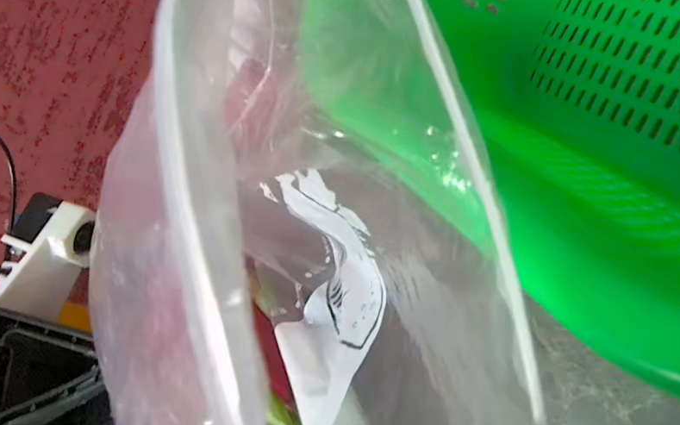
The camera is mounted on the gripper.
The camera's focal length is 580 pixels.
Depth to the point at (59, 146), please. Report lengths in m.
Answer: ~0.786 metres
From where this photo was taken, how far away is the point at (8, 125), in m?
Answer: ~0.756 metres
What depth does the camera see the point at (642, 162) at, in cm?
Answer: ~20.1 centimetres
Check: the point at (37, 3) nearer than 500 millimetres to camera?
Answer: nope
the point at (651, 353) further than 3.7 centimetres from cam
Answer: yep
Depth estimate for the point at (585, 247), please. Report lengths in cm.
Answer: ~11.0 centimetres
